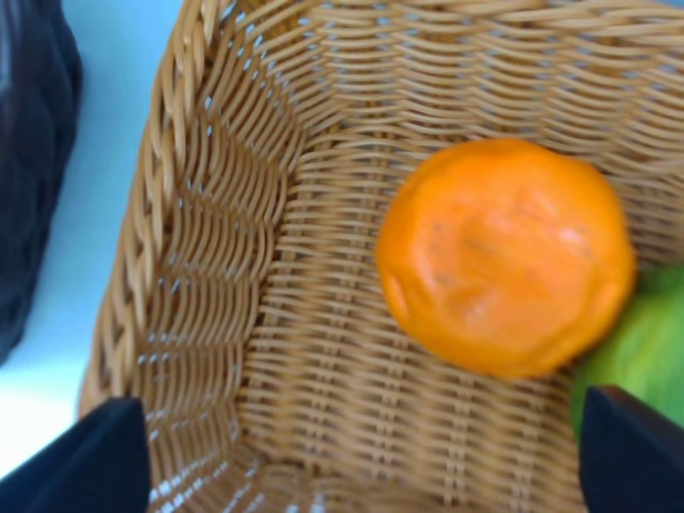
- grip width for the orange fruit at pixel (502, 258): 0.072m
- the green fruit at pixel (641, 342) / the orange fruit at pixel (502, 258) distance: 0.045m
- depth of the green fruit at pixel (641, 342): 0.178m
